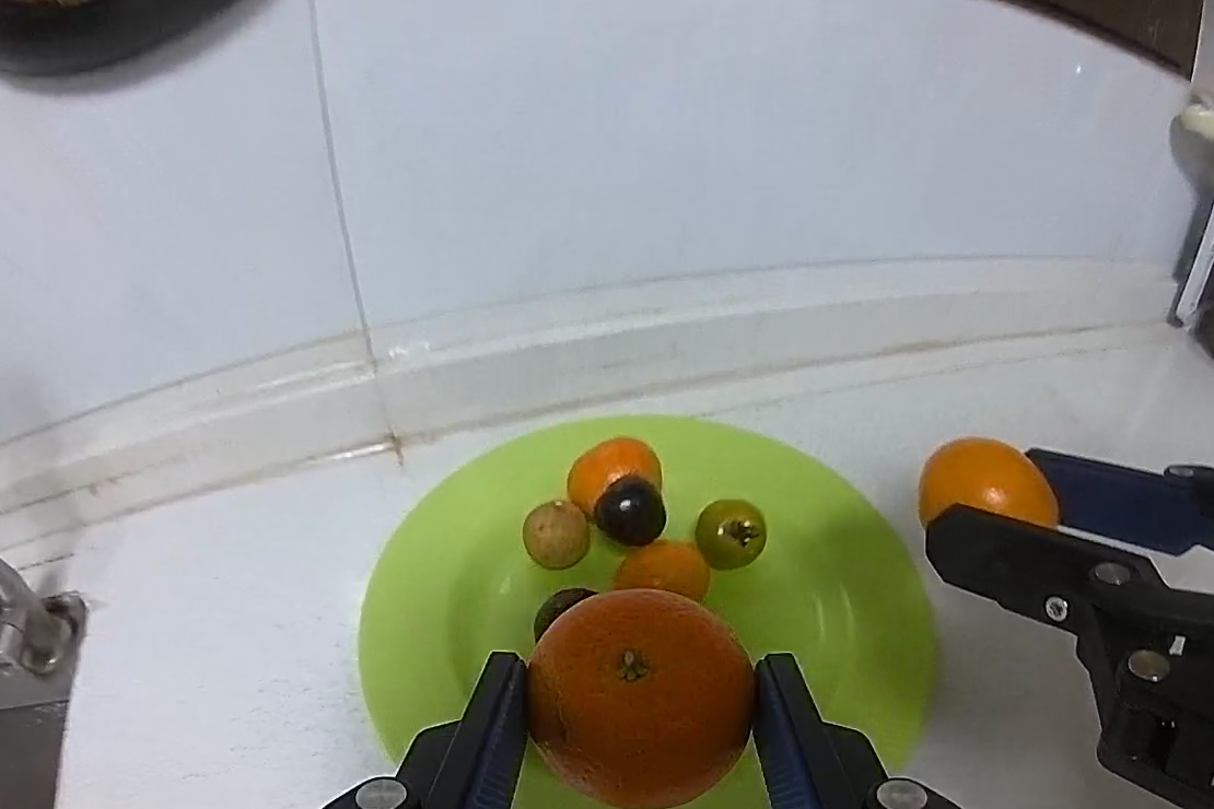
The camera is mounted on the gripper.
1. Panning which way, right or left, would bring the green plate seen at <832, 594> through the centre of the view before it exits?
Right.
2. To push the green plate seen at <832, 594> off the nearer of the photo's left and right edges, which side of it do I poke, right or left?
Left.
